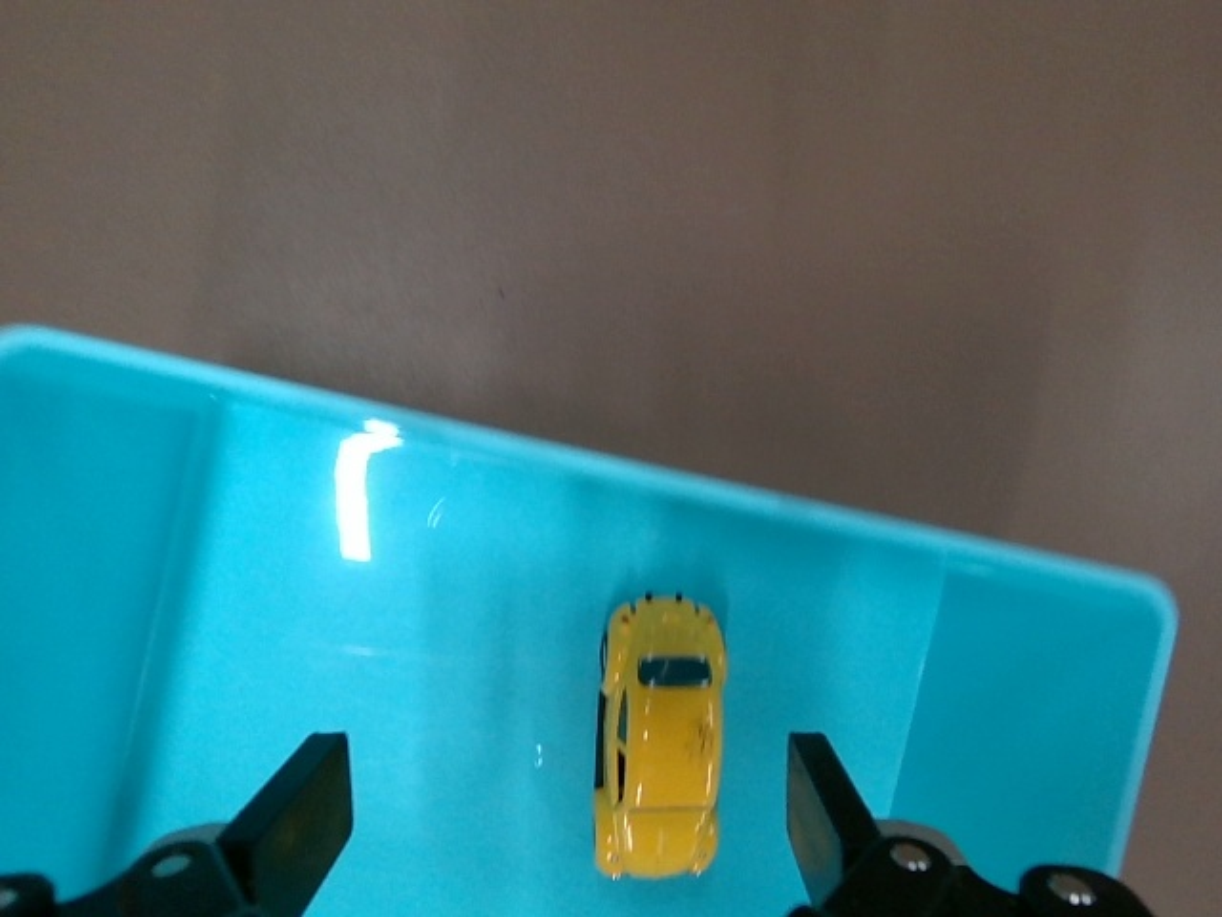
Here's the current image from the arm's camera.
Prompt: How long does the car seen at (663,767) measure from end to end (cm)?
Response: About 9.3cm.

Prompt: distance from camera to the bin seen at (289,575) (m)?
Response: About 0.263m.

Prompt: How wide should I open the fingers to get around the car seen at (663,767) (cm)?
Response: About 4.3cm.

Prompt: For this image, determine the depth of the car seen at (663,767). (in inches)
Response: About 9.6in.

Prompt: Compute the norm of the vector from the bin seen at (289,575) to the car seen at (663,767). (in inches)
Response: About 5.8in.

